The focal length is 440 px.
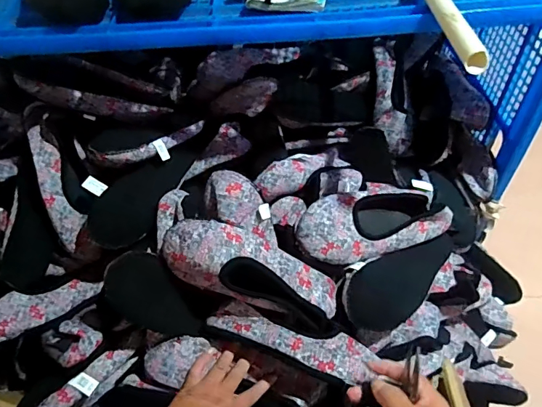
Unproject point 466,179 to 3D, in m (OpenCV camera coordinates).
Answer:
(0.374, -0.045, 0.848)

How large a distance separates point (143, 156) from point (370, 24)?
1.241ft

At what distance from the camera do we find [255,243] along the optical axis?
0.60 m

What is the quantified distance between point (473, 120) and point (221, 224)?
20.66 inches

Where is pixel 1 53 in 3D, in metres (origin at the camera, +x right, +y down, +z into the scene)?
(-0.350, -0.195, 0.578)

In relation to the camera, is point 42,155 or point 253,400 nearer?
point 253,400

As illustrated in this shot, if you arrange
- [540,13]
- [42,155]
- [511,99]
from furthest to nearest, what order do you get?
[511,99] > [42,155] > [540,13]

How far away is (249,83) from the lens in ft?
2.66

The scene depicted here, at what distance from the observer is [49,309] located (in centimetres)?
64.7

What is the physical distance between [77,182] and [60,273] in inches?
6.15

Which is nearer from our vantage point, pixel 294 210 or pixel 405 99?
pixel 294 210

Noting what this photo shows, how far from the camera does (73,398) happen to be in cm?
59.5

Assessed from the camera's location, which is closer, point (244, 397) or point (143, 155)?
point (244, 397)

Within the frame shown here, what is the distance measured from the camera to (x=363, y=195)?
0.69 meters

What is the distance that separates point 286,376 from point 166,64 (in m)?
0.66

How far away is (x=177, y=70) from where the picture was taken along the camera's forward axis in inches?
36.02

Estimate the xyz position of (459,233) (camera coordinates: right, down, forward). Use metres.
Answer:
(0.339, 0.054, 0.798)

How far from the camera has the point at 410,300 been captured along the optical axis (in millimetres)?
630

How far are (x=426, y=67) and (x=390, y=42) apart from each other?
0.09 m

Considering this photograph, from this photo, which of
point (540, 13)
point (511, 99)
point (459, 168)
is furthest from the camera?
point (459, 168)

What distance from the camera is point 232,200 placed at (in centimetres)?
61.8

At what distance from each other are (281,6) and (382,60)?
1.171 feet

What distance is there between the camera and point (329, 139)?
876 mm
